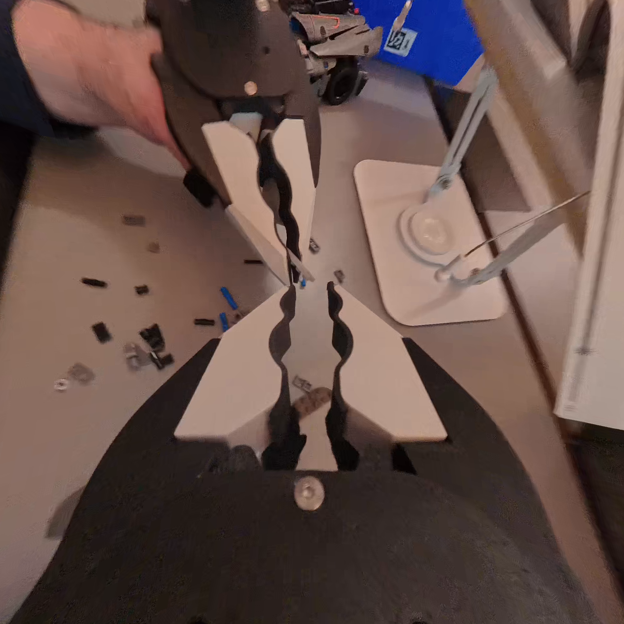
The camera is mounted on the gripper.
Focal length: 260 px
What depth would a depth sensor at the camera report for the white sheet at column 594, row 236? ~12.2 cm
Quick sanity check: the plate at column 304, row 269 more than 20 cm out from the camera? Nope
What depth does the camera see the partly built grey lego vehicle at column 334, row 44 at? ~31.1 cm
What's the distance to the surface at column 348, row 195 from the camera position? ~32.1 cm
